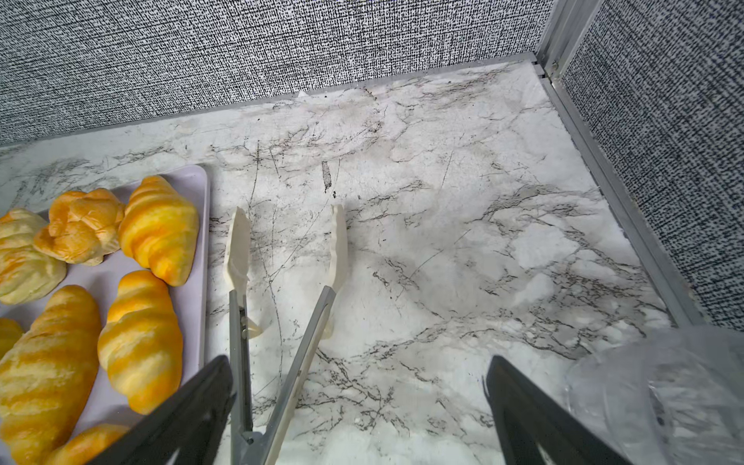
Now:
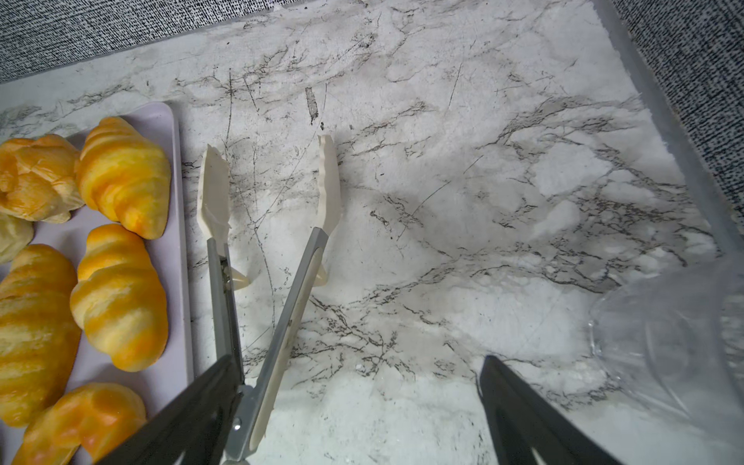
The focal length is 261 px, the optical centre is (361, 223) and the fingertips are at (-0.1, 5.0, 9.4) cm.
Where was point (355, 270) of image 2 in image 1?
[358, 325]
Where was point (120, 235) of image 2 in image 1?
[149, 281]
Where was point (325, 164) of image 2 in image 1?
[337, 230]
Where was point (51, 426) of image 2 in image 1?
out of view
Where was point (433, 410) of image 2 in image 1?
out of view
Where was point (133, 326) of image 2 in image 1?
[153, 368]
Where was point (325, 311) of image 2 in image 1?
[328, 363]
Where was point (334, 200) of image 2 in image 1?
[342, 261]
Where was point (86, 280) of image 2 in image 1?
[117, 322]
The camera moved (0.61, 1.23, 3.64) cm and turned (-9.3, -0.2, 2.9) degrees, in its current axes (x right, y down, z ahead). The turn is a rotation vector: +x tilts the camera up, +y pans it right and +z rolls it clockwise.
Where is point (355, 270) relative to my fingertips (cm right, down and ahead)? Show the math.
Same point in image 1: (358, 325)
Lens distortion: small
Without the rotation = (358, 325) rotated by (9.3, 0.2, -2.9) degrees = (363, 279)
Disparity in y = 279 - 270 = 9 px, too small to triangulate
Estimated depth ~ 21.5 cm
Right of the camera ~ -0.4 cm
Down from the camera ~ 3.6 cm
From the fingertips = (right, down, depth) - fingertips = (-0.4, 3.6, 21.5) - (-0.1, 5.0, 9.4) = (-0.3, -1.4, 12.1) cm
Is that point where the fingertips would close? no
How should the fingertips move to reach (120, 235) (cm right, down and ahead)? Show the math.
Same point in image 1: (149, 281)
Lens distortion: small
Without the rotation = (149, 281) rotated by (9.3, 0.2, -2.9) degrees = (158, 248)
Disparity in x = 158 - 120 = 38 px
Pixels from centre = 158 - 361 = -203 px
Depth = (focal length * move right - pixels from centre * move ahead) / disparity = (261 * 0.61 - (-203) * 3.64) / 38 = (159.21 - (-738.92)) / 38 = 898.13 / 38 = 23.6 cm
Right of the camera = (x - centre x) * depth / focal length = (120 - 361) * 23.6 / 261 = -21.8 cm
Down from the camera = (y - centre y) * depth / focal length = (235 - 223) * 23.6 / 261 = 1.1 cm
From the fingertips = (right, down, depth) - fingertips = (-21.8, 1.1, 23.6) - (-0.1, 5.0, 9.4) = (-21.7, -3.9, 14.2) cm
Is that point where the fingertips would close? no
